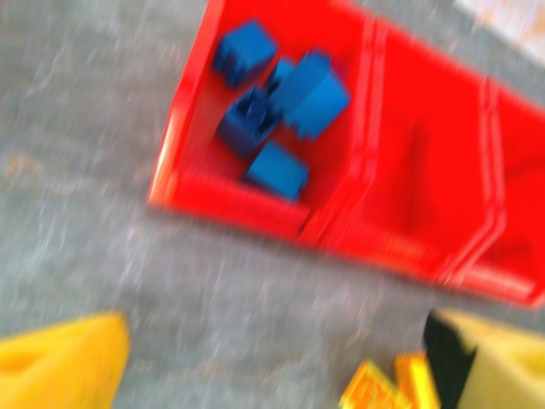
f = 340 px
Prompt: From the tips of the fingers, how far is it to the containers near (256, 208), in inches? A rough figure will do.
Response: 5

